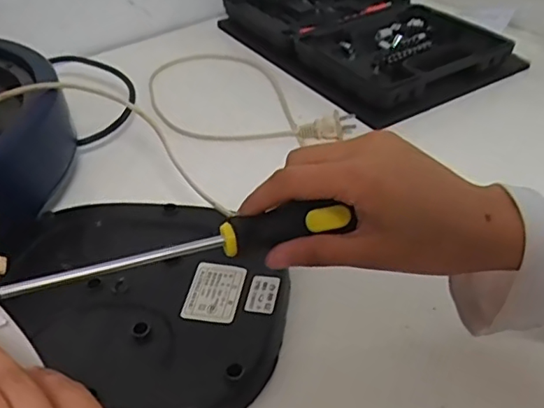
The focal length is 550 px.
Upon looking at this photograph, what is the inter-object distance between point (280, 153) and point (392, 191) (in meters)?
0.280

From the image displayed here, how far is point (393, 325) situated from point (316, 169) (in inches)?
6.07

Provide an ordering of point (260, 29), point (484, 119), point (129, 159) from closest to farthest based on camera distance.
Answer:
point (129, 159) < point (484, 119) < point (260, 29)

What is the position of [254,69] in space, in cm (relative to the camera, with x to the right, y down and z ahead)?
(-2.1, -16.6, 68.6)

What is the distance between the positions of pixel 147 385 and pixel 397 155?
0.651 feet

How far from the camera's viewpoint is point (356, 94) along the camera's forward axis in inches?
23.15

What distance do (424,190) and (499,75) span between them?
0.422 metres

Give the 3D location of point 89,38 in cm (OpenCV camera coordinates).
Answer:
(-24.0, -21.8, 73.9)

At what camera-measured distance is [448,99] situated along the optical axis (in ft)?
1.950

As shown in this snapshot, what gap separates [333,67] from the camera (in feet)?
1.991

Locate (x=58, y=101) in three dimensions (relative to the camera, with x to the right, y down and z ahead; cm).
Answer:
(-18.3, -8.8, 48.4)

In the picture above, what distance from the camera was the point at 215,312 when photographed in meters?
0.369

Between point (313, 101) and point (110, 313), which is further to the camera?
point (313, 101)

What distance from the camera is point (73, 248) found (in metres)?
0.424

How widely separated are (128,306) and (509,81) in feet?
1.617

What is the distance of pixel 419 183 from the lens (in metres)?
0.280

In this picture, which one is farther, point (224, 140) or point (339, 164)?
point (224, 140)

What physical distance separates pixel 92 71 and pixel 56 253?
290 millimetres

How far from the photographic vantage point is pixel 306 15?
762 mm

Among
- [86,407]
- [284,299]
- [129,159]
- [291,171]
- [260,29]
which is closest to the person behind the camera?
[86,407]

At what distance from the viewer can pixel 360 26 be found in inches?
26.51

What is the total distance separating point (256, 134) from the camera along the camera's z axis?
1.830ft

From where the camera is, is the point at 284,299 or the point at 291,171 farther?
the point at 284,299
